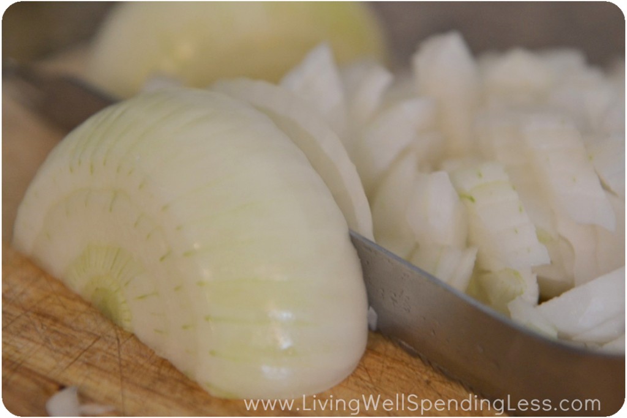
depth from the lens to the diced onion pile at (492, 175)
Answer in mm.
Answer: 227 millimeters.
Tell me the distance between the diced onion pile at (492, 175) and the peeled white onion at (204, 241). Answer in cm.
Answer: 7.0 centimeters.
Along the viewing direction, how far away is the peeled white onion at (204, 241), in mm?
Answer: 202 millimeters.
